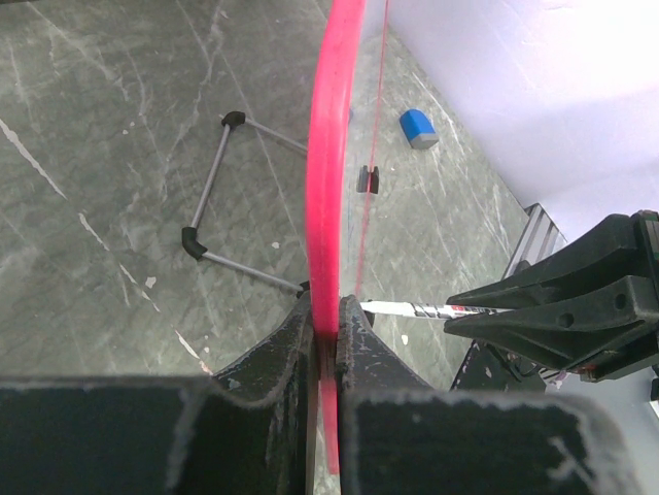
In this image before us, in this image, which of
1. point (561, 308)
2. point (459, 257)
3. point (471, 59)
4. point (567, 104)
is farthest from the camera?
point (471, 59)

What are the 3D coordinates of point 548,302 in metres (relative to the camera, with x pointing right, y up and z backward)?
(0.131, -0.033, -0.259)

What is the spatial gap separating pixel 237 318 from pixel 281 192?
0.436 feet

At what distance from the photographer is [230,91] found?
16.92 inches

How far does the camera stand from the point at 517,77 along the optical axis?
0.708m

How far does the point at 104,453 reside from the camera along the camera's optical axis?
0.032 m

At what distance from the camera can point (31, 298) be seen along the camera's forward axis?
263 millimetres

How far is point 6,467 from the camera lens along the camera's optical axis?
3.1cm

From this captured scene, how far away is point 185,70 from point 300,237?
18.2 centimetres

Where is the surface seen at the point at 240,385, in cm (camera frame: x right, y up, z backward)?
(-1.5, -2.3, -7.6)

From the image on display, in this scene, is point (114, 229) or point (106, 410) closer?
point (106, 410)

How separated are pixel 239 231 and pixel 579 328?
256 mm

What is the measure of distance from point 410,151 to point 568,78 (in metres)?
0.306

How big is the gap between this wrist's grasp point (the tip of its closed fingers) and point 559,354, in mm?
192

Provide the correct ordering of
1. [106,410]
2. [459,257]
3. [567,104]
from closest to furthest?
[106,410] → [459,257] → [567,104]

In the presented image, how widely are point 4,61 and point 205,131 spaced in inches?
5.56

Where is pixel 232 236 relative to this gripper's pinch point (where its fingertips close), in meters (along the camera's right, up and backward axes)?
(-0.079, 0.027, -0.214)

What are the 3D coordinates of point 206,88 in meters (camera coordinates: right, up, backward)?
(-0.112, 0.146, -0.413)

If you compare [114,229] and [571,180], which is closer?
[114,229]

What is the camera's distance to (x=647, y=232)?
216mm

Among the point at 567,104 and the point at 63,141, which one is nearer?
the point at 63,141

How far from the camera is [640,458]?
644 mm

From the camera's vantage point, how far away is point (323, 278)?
10.2 cm

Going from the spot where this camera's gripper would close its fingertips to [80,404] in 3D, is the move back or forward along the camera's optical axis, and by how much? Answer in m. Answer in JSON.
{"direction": "back", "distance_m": 0.115}

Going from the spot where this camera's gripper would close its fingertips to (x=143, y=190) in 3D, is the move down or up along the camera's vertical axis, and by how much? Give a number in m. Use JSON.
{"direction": "up", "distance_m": 0.060}

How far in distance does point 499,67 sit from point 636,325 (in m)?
0.624

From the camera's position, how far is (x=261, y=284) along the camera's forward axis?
0.362m
